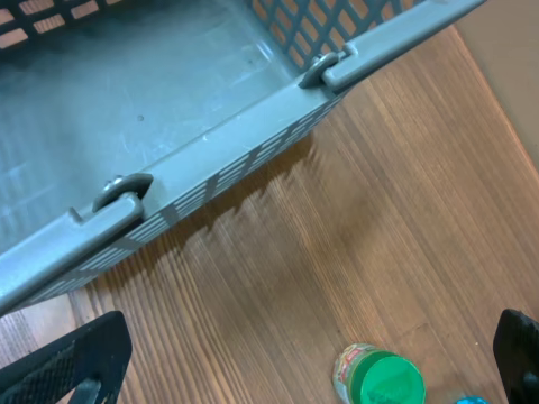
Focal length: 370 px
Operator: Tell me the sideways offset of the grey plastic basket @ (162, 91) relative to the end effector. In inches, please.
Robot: Left by 6.5 inches.
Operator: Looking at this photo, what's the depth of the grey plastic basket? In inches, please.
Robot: 15.4 inches.
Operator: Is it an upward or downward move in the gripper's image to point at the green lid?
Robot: Down.
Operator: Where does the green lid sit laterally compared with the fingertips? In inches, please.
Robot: Right by 2.9 inches.
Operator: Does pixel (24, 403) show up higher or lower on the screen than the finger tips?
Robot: Lower.
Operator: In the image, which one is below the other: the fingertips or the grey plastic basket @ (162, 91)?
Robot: The fingertips.
